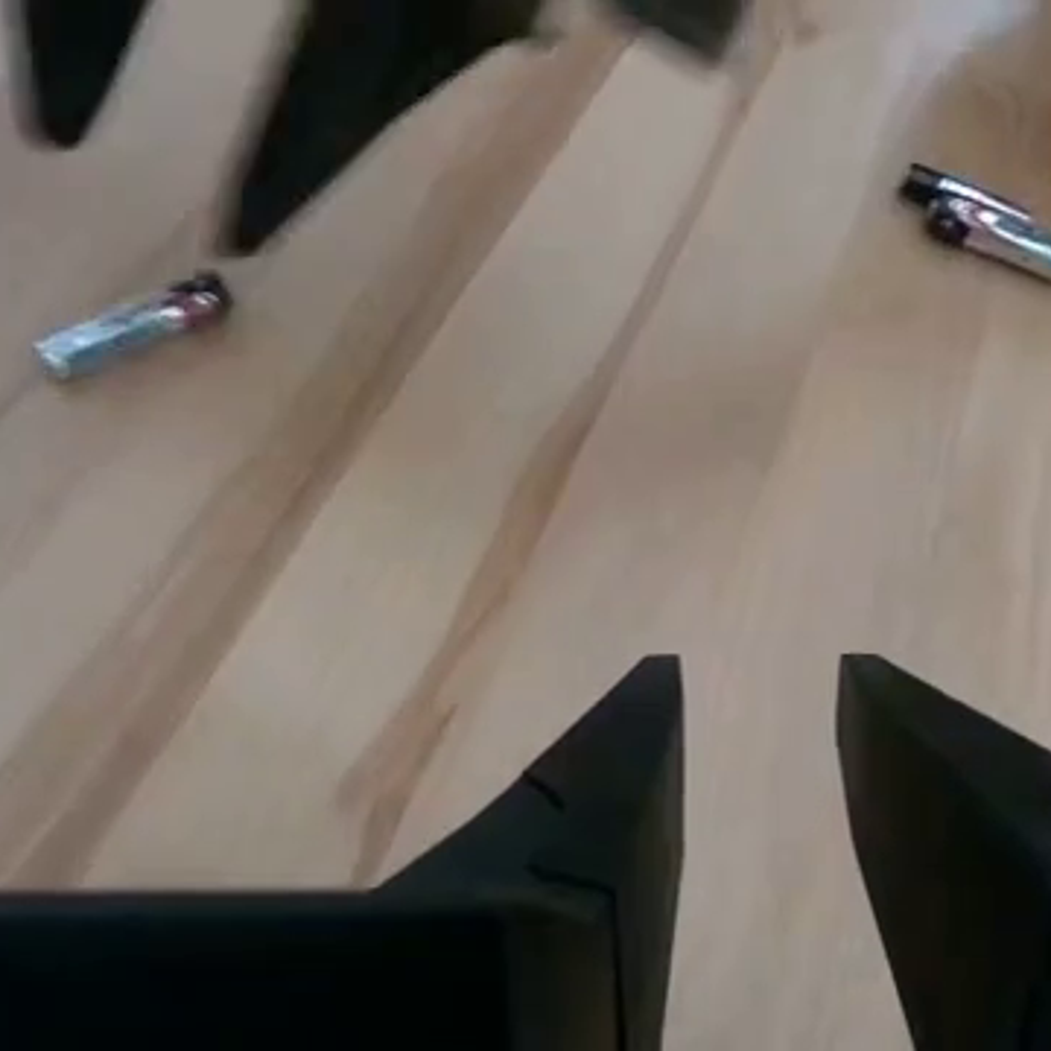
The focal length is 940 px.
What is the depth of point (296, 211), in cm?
19.6
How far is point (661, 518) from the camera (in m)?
0.232
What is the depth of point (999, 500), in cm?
25.9
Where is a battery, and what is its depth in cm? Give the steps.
Pixel: (191, 305)
Endpoints: (44, 366), (230, 289)
Size in pixels = √((230 - 44)² + (366 - 289)²) = 201 px
Actual size ≈ 4.5 cm
Depth = focal length · actual size / size in pixels = 940 · 4.5 / 201 = 21.0 cm
